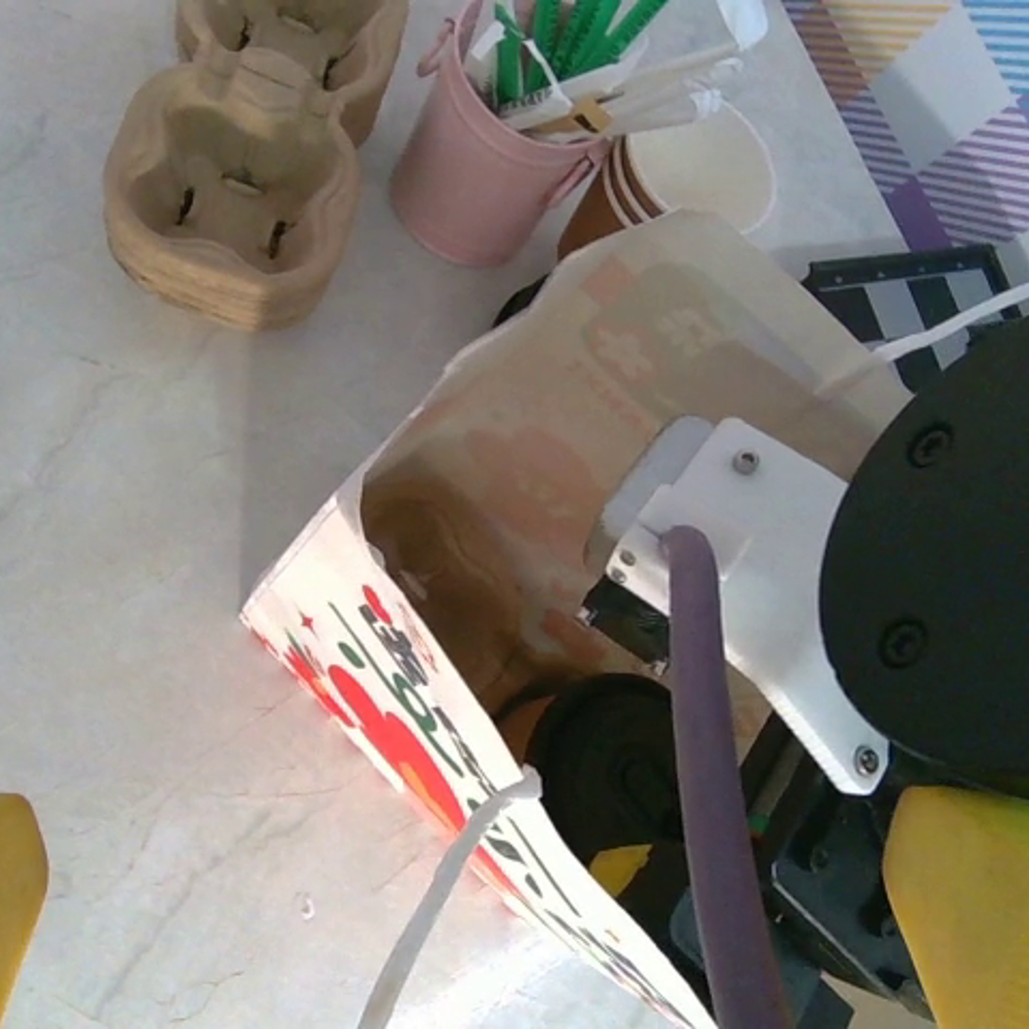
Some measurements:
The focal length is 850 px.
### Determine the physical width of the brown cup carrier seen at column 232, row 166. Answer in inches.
Approx. 4.2 in

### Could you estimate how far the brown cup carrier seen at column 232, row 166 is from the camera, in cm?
Approx. 41.2 cm

